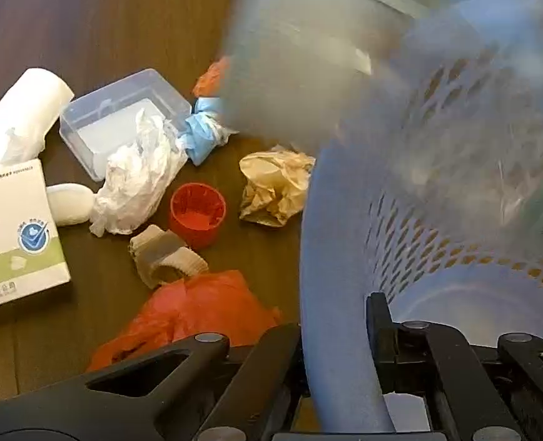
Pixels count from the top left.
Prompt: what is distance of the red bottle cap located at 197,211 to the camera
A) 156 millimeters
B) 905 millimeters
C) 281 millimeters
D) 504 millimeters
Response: C) 281 millimeters

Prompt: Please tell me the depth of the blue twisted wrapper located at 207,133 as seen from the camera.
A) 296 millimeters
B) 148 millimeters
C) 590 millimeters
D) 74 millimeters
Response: A) 296 millimeters

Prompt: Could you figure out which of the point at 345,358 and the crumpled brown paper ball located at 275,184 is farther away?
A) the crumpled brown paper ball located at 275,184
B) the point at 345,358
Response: A) the crumpled brown paper ball located at 275,184

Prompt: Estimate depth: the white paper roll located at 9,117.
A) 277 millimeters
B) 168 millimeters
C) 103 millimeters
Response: A) 277 millimeters

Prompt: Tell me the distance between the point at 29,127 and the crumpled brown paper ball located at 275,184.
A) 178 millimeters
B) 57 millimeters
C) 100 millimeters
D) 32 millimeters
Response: A) 178 millimeters

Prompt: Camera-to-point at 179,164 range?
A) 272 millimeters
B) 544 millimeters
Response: A) 272 millimeters

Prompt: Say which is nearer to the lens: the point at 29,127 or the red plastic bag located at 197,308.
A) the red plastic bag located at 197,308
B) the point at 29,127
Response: A) the red plastic bag located at 197,308

